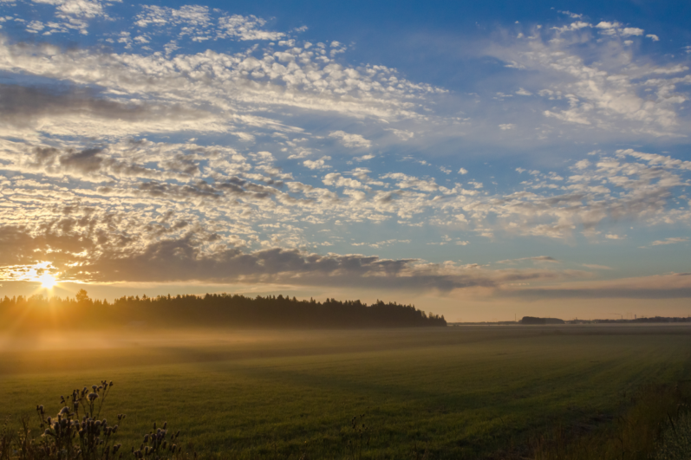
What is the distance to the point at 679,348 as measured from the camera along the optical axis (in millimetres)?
65452

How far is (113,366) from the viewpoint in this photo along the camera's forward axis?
43.1 meters

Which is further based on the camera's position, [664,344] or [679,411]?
[664,344]

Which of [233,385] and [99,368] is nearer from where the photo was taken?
[233,385]

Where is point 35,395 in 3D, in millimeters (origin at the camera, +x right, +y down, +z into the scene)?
(-13656, 7333, 23519)

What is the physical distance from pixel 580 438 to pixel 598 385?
50.0ft

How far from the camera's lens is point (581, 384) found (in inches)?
1093

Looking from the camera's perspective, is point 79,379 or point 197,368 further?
point 197,368

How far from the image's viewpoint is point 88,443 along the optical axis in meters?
4.69

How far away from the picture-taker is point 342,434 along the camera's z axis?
14.8m

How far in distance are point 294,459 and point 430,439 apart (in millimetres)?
4267

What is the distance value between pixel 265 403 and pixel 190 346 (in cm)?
5773

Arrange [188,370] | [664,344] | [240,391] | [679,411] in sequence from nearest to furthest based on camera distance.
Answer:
[679,411], [240,391], [188,370], [664,344]

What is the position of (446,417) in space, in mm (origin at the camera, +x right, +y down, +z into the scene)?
(3502, 6470, 17589)

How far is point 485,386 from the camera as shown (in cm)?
2621

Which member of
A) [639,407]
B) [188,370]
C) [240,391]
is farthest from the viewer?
[188,370]

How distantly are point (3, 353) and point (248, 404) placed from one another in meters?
50.0

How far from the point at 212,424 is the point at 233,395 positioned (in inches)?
279

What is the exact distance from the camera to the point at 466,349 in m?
64.4

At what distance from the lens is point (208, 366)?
137 feet

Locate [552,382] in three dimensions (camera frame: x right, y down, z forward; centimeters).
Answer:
(1172, 863, 2857)

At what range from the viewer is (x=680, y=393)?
19540 mm

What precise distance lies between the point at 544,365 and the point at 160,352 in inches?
1716
